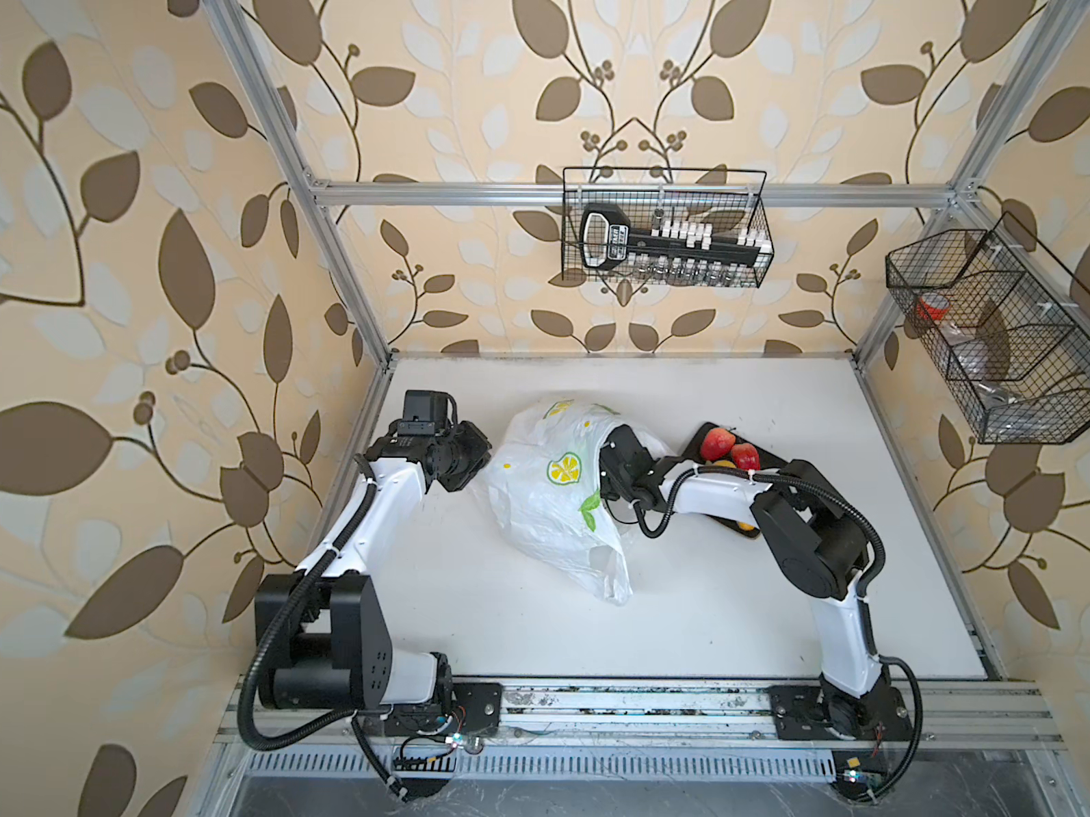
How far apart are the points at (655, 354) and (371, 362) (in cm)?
70.8
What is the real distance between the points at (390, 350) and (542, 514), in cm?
75.9
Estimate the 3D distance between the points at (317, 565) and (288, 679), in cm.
9.7
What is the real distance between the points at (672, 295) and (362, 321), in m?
0.722
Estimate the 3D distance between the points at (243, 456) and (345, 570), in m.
0.475
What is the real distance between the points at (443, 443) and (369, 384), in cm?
62.0
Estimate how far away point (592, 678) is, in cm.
78.6
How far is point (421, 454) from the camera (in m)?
0.610
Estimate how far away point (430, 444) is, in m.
0.633
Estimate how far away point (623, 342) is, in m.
1.246
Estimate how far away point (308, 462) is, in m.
0.977
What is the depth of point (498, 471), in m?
0.790
